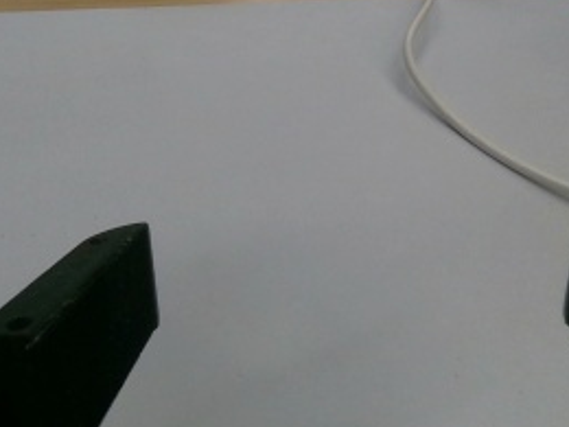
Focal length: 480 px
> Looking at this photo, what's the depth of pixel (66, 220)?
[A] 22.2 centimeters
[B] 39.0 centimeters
A
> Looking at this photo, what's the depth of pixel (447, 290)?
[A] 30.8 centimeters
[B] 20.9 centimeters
B
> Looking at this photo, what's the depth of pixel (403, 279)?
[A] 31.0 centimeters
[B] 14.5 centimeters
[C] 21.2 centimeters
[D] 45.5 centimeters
C
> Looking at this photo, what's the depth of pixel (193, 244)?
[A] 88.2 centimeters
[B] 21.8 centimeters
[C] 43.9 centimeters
B
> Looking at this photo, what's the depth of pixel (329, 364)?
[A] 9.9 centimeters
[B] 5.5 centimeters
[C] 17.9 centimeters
C
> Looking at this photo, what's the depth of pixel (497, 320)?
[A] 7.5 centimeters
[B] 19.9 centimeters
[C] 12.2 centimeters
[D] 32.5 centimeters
B
